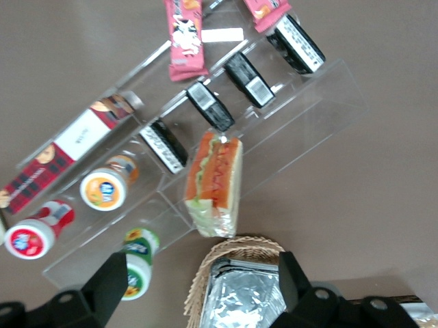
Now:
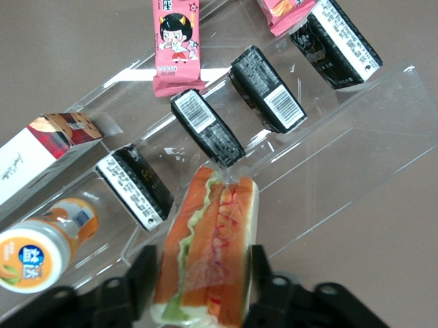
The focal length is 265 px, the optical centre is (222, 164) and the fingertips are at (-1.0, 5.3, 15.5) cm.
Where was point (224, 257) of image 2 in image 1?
[220, 180]
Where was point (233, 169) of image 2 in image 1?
[227, 133]
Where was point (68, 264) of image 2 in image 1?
[127, 194]
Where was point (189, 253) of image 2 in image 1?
[201, 178]
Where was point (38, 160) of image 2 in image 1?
[98, 130]
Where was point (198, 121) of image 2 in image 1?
[204, 103]
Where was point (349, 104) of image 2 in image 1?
[302, 88]
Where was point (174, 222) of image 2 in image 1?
[192, 164]
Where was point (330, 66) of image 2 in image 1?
[291, 61]
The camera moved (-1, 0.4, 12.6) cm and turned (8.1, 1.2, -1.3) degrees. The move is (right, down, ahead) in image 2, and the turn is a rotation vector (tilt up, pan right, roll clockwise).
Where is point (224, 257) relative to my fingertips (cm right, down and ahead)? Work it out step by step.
In image 1: (220, 180)
Lens distortion: small
Without the rotation = (220, 180) rotated by (-8.1, -1.2, 1.3) degrees = (214, 218)
Disparity in y = 218 - 257 = -39 px
Pixels from centre = 218 - 164 = 54 px
Depth = (focal length × move down - pixels from centre × move ahead) / disparity = (265 × 0.4 - 54 × 12.6) / (-39) = (106 - 680.4) / (-39) = -574.4 / (-39) = 14.7 cm
Right of the camera = (x - centre x) × depth / focal length = (224 - 222) × 14.7 / 265 = 0.1 cm
Down from the camera = (y - centre y) × depth / focal length = (257 - 164) × 14.7 / 265 = 5.2 cm
Offset = (right, down, depth) - fingertips = (0.1, 5.2, 14.7) - (-1.0, 5.3, 15.5) = (1.1, -0.1, -0.8) cm
Would closing now pinch that exact spot? yes
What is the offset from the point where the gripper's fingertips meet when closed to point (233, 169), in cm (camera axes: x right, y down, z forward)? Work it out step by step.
In image 1: (227, 133)
Lens distortion: small, but the point shifts too little to triangulate reliably
Depth by eye ≈ 21.7 cm
Right of the camera = (x - centre x) × depth / focal length = (233 - 222) × 21.7 / 265 = 0.9 cm
Down from the camera = (y - centre y) × depth / focal length = (169 - 164) × 21.7 / 265 = 0.4 cm
Offset = (right, down, depth) - fingertips = (0.9, 0.4, 21.7) - (-1.0, 5.3, 15.5) = (1.9, -4.9, 6.2) cm
Would closing now pinch that exact spot? no
